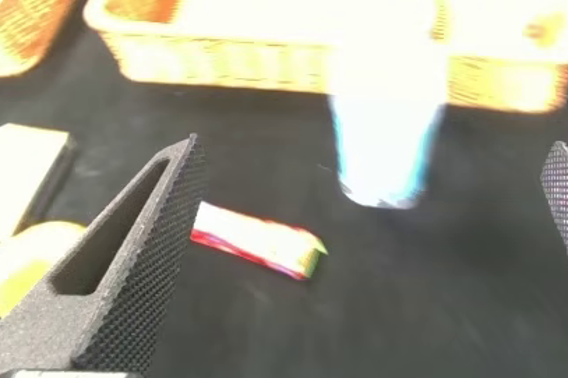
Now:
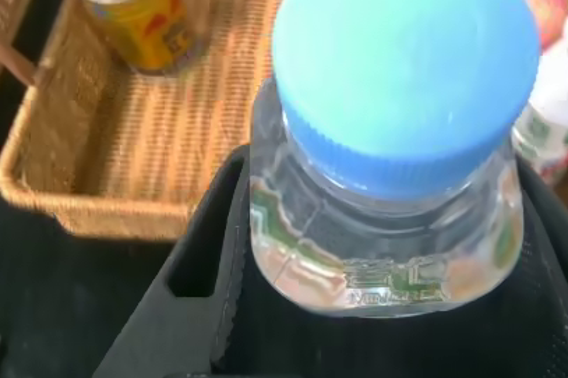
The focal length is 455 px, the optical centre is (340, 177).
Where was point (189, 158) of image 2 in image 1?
hidden
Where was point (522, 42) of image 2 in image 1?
out of view
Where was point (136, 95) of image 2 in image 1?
out of view
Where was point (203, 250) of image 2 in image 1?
on the gripper
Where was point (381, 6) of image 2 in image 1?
out of view
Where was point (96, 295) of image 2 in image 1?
[150, 120]
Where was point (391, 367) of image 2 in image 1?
hidden
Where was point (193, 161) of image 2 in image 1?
hidden
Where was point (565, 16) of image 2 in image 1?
out of view
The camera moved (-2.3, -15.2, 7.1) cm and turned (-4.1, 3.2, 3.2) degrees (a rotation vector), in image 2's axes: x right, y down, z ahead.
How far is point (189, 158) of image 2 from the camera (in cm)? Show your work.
Match in image 1: hidden, so can't triangulate
Depth by eye ≈ 35.8 cm
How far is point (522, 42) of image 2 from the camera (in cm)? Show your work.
Match in image 1: out of view, so can't triangulate
Depth by eye ≈ 7.1 cm
